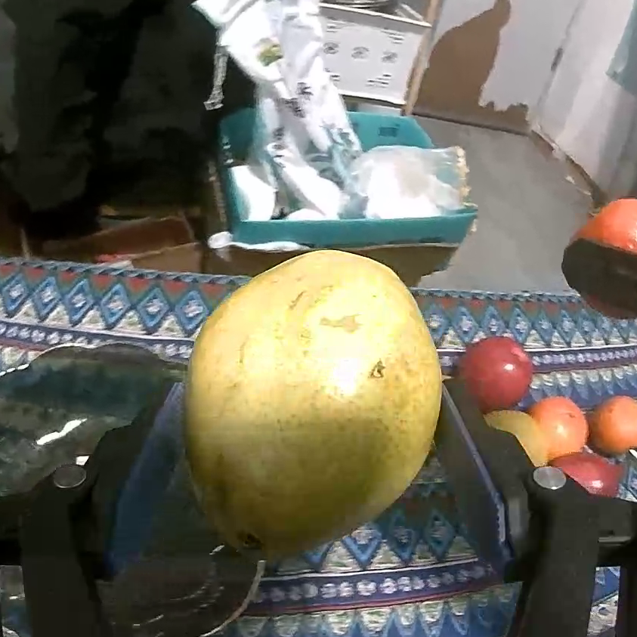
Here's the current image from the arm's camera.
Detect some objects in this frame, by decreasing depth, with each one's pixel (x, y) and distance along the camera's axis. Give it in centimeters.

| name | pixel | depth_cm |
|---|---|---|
| teal plastic bin | [372, 130] | 79.6 |
| white plastic bag | [391, 181] | 64.8 |
| red apple | [496, 372] | 36.9 |
| yellow fruit | [524, 427] | 32.4 |
| red apple | [598, 475] | 29.6 |
| yellow fruit | [312, 402] | 8.5 |

